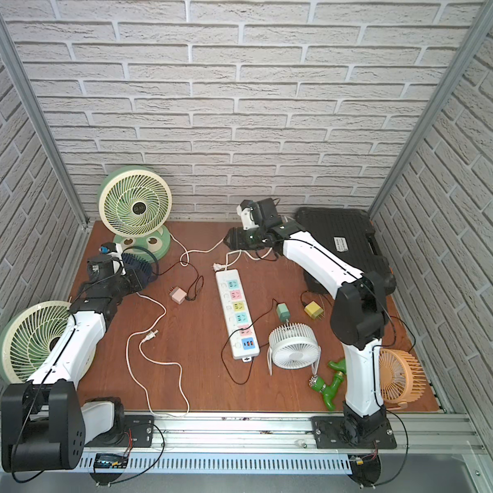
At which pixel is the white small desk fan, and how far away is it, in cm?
(292, 346), 77.2 cm
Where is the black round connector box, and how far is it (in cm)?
(365, 469), 71.3 cm
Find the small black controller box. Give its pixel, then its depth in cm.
(102, 460), 73.5 cm
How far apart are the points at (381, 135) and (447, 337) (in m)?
0.649
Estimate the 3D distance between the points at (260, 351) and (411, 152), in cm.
81.7
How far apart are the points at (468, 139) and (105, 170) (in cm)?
110.2
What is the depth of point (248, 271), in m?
1.072
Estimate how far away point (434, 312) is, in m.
0.894
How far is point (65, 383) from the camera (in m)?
0.433
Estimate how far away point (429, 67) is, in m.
0.819
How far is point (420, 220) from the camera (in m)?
0.955
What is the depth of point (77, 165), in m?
1.064
